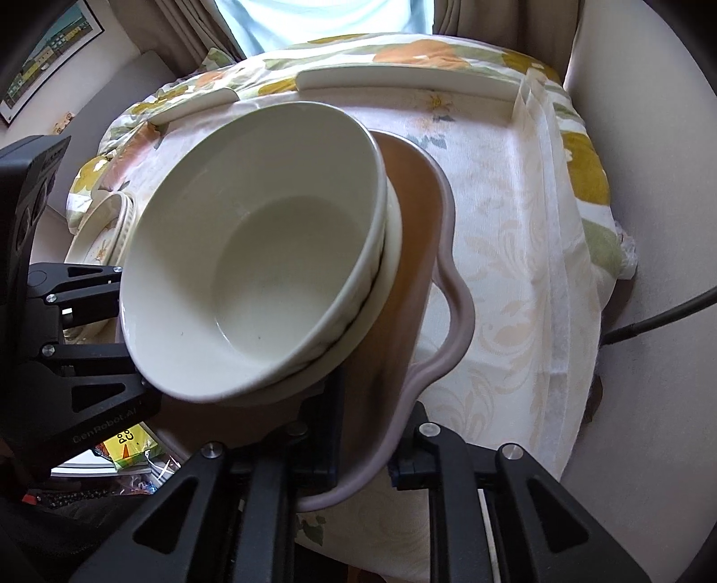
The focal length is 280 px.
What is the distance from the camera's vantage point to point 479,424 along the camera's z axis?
12.4cm

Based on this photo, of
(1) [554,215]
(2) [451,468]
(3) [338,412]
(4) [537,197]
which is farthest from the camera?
(4) [537,197]

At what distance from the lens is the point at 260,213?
138mm

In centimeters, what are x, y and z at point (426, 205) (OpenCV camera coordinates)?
(2.8, -4.0, 10.4)

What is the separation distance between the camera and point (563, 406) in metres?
0.092

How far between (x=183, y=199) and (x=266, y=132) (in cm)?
5.4

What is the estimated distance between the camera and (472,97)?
0.201 m

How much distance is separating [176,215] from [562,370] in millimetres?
202

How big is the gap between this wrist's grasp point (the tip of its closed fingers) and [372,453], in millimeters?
57

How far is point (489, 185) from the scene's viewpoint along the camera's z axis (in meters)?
0.171

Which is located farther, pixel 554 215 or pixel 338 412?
pixel 554 215

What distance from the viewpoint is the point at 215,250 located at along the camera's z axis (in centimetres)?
13.2

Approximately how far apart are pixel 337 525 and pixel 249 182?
0.194m

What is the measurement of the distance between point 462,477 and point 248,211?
0.153 metres

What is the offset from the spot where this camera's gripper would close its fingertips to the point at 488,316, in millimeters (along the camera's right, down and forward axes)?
(72, -30, 14)

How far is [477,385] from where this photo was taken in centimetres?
13.2

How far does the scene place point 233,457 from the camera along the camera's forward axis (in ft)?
0.228

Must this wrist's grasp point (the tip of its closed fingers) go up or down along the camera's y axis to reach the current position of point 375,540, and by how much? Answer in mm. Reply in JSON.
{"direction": "down", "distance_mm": 92}

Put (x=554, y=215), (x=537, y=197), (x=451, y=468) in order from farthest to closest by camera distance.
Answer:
(x=537, y=197) > (x=554, y=215) > (x=451, y=468)

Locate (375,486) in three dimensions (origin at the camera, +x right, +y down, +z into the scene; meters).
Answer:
(0.009, 0.095, 0.122)

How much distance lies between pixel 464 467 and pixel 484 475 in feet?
0.037

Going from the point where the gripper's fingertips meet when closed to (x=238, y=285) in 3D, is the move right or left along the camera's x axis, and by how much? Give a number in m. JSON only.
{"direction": "left", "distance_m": 0.063}

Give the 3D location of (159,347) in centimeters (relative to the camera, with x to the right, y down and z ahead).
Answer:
(-7.9, 1.7, 8.7)

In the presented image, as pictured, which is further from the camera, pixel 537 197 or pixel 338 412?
pixel 537 197

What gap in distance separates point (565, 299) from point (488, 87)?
230 millimetres

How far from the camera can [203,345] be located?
11.0 cm

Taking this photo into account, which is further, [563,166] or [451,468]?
[563,166]
